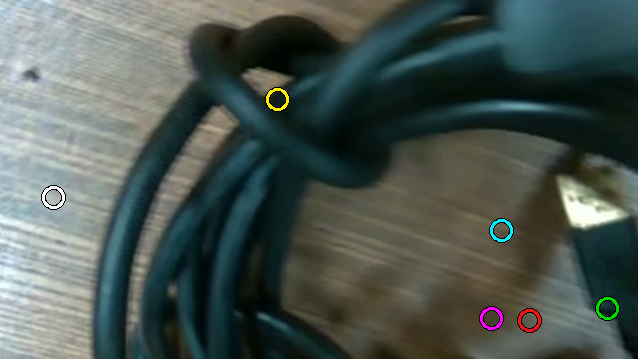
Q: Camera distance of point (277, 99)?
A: 0.108 metres.
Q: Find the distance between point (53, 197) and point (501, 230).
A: 0.107 metres.
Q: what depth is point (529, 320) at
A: 0.162 metres.
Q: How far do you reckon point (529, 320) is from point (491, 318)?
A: 0.010 metres.
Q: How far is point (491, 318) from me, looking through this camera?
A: 0.161 metres.
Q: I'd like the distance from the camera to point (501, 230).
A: 0.155 metres.
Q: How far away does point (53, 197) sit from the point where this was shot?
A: 0.148 metres.
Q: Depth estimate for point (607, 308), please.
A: 0.142 metres.
